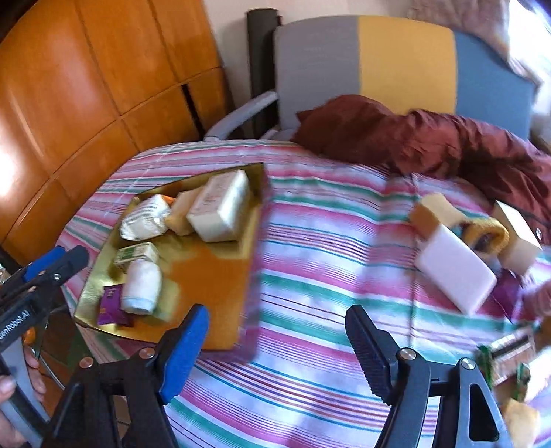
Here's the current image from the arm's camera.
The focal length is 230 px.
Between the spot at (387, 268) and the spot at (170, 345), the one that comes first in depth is the spot at (170, 345).
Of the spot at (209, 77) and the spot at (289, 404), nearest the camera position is the spot at (289, 404).
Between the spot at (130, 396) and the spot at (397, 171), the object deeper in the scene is the spot at (397, 171).
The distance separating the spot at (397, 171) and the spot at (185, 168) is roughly 45.6 cm.
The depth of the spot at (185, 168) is 50.9 cm.
